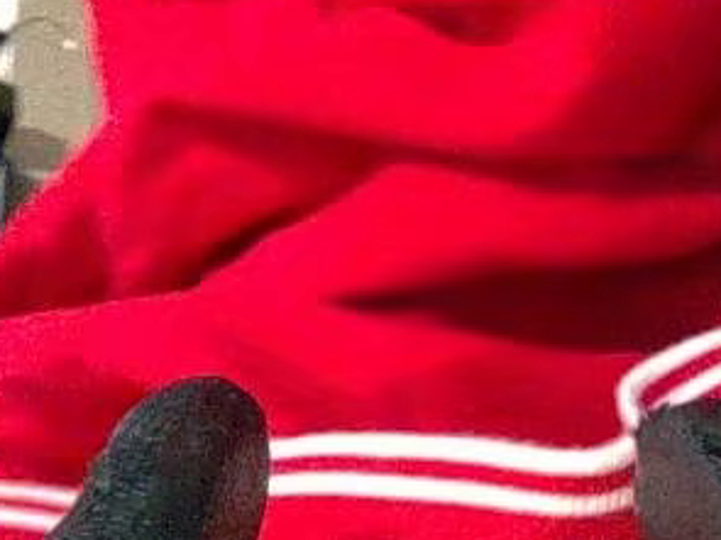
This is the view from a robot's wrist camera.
Operator: Give me the depth of the striped red hem at (x=455, y=480). (Unit: centimeters)
Robot: 15cm.
Operator: Give me the depth of point (x=648, y=377). (Unit: centimeters)
Robot: 15cm.
Operator: Give me the depth of point (x=604, y=164). (Unit: centimeters)
Robot: 14cm.
Operator: Give me the depth of point (x=348, y=94). (Unit: centimeters)
Robot: 16cm.
Operator: Give me the depth of point (x=446, y=389). (Unit: centimeters)
Robot: 15cm.
Operator: Give me the depth of point (x=675, y=448). (Unit: centimeters)
Robot: 9cm.
Operator: I'd like to know which is nearer the camera: point (x=534, y=338) or point (x=683, y=477).
Robot: Point (x=683, y=477).
